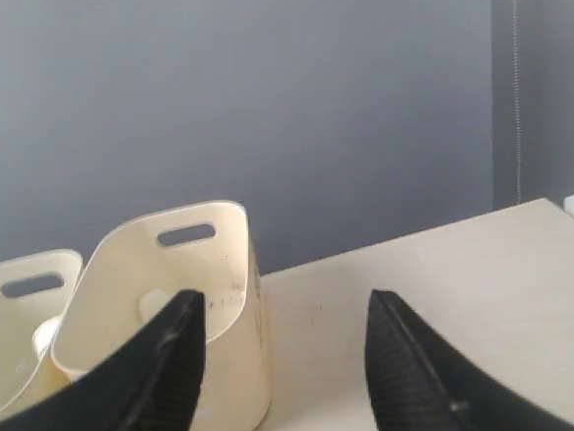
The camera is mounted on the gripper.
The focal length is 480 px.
### Give me the range from the camera to the spot at pixel <373, 181>. Measure in inches.
39 in

### I'd like to know how much farther the spot at pixel <235, 51> is than the spot at pixel <324, 270> from where the camera is. Measure in inches.
6 in

### Would the spot at pixel <46, 265> be farther from the viewpoint than the spot at pixel <78, 30>? (Y/N)
N

### i need the depth for the spot at pixel <153, 169>
Measure in inches.
35 in

### distance camera the spot at pixel <339, 43>
Measure in inches.
33 in

